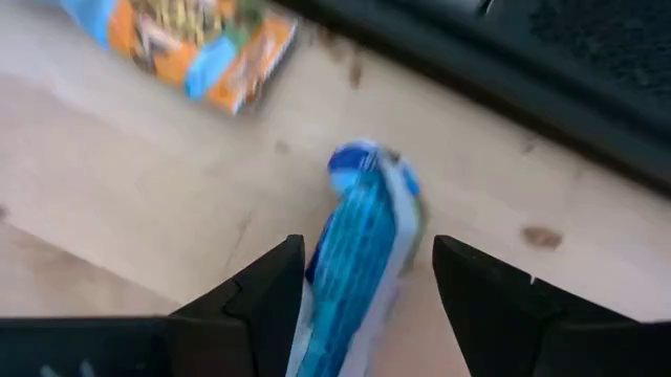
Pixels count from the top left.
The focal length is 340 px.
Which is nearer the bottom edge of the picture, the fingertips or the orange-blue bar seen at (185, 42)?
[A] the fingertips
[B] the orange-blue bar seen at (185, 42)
A
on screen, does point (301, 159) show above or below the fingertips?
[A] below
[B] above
B
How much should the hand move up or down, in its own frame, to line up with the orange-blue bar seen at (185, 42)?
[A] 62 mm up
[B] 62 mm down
A
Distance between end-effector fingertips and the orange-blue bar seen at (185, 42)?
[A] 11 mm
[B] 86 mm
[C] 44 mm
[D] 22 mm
B
